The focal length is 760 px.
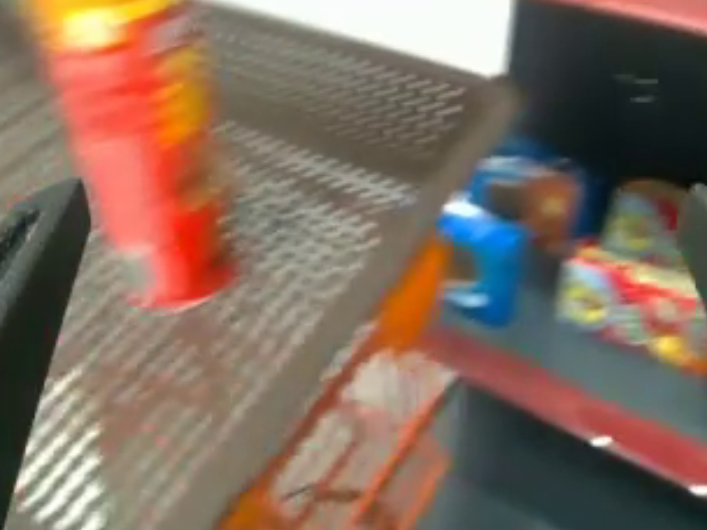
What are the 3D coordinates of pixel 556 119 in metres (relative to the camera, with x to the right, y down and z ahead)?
(0.199, -0.143, 0.752)

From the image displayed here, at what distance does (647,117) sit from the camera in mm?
704

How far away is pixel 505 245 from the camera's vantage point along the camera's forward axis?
2.353 feet

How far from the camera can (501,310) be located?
769 mm

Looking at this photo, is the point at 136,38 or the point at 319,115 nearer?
the point at 136,38

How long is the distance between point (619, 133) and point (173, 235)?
503 mm

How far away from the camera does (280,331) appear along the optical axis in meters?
0.408

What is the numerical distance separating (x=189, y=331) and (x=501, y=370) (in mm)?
420

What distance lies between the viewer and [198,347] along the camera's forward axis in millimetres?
402

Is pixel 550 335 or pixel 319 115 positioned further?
pixel 550 335

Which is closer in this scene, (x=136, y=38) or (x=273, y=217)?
(x=136, y=38)

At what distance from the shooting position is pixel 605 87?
0.715 metres

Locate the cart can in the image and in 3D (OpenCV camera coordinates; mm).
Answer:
(138,115), at (-90, -64, 318)

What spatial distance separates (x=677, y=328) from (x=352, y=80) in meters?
0.424

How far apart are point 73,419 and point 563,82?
1.810 feet

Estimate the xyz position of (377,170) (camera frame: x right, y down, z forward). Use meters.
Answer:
(0.016, -0.060, 0.482)

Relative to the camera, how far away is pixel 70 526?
343mm

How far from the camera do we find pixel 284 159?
499mm
